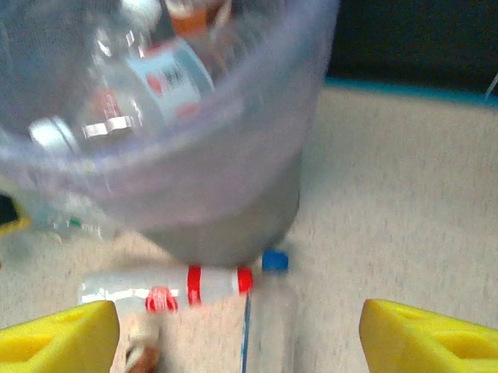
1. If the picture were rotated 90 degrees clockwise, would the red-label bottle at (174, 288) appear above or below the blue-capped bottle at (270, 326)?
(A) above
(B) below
A
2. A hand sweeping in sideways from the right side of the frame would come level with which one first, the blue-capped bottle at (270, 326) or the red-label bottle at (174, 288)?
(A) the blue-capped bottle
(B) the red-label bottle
A
